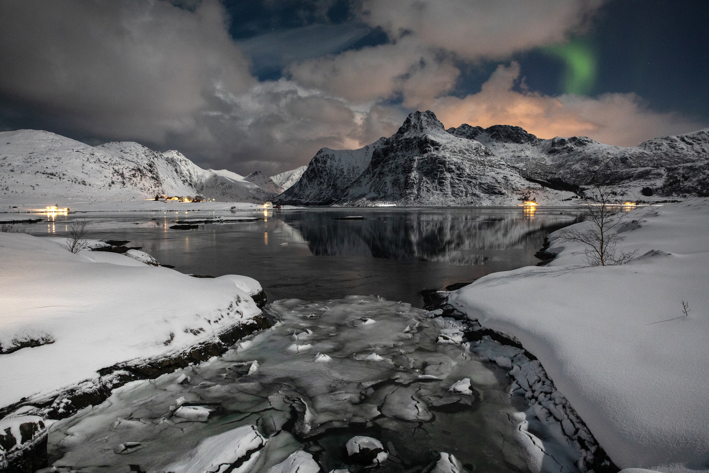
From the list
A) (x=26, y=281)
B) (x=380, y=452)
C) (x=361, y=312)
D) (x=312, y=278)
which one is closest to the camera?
(x=380, y=452)

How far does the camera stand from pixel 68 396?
5277 mm

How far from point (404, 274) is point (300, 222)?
4562 centimetres

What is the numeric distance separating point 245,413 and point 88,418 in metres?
2.52

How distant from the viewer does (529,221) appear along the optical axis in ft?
179

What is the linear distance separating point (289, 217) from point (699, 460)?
3069 inches

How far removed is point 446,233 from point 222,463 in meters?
36.3

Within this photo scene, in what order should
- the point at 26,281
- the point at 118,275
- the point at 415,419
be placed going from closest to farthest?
1. the point at 415,419
2. the point at 26,281
3. the point at 118,275

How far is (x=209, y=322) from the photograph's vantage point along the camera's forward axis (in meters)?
8.13

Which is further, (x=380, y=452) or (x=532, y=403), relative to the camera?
(x=532, y=403)

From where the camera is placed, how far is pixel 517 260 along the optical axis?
1988cm

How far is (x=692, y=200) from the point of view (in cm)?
2625

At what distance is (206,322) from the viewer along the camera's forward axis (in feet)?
26.4

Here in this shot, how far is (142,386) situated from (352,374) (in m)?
4.17

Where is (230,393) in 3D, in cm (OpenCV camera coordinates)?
(-240, 304, 614)

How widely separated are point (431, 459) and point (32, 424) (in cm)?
551

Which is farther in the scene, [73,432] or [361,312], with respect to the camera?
[361,312]

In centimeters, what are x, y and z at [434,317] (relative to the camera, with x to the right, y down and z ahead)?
(261, 264, 1032)

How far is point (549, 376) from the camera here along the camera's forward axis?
584cm

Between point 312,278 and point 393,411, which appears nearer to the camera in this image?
point 393,411

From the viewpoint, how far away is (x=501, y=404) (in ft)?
19.2

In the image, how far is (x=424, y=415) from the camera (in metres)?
5.52

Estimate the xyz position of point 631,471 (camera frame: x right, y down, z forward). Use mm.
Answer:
(2892, 2453, 3318)
